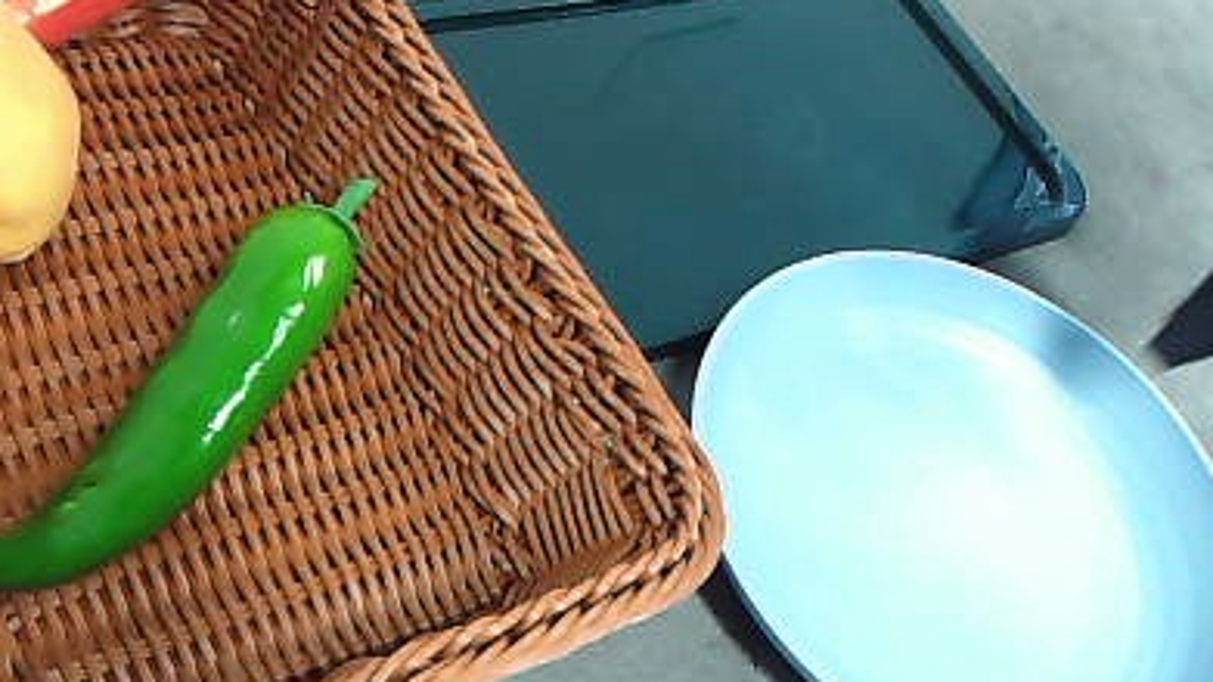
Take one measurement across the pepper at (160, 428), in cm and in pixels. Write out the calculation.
Actual span ≈ 13.2 cm
Opposite edges: (7, 588), (356, 226)
Span in the image = sqrt((356 - 7)^2 + (588 - 226)^2) = 503 px
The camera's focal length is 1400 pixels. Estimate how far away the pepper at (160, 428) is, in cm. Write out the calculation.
Depth = focal length * actual span / span in the image = 1400 * 13.2 / 503 = 36.7 cm
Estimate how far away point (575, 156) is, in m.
0.495
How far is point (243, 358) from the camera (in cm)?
36.0
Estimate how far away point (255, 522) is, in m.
0.373
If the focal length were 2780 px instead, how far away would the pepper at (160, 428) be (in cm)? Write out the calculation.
Depth = focal length * actual span / span in the image = 2780 * 13.2 / 503 = 73.0 cm
